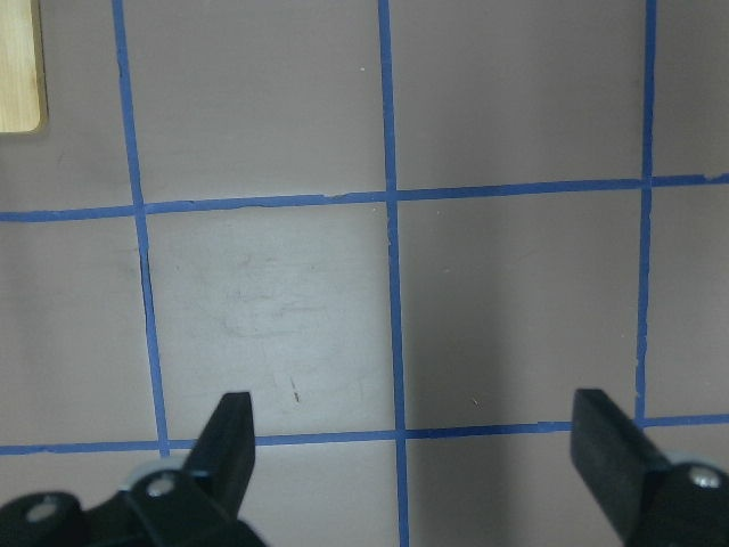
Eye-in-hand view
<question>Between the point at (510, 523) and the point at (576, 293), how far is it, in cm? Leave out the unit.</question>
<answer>24.0</answer>
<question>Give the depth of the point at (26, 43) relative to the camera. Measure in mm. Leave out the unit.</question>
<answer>475</answer>
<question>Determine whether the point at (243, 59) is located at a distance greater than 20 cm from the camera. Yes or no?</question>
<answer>yes</answer>
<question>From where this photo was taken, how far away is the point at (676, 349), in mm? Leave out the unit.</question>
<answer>512</answer>
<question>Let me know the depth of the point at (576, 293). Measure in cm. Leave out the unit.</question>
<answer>50.7</answer>
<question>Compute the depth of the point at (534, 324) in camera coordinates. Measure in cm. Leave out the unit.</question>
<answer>51.0</answer>
